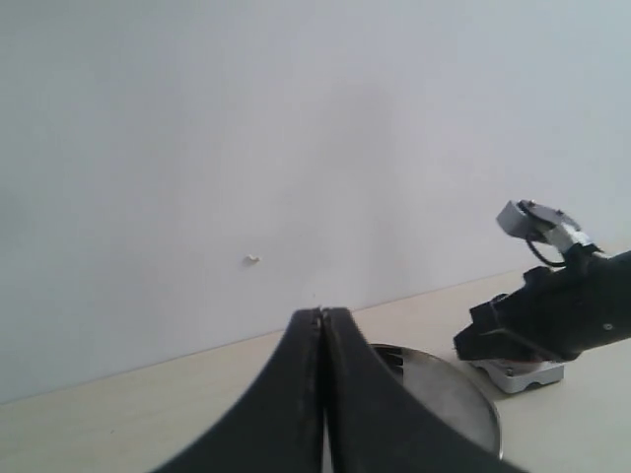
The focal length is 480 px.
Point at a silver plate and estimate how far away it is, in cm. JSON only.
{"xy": [441, 388], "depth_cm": 56.7}
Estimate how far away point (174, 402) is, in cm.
59.9
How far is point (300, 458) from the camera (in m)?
0.060
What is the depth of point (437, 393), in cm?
56.1
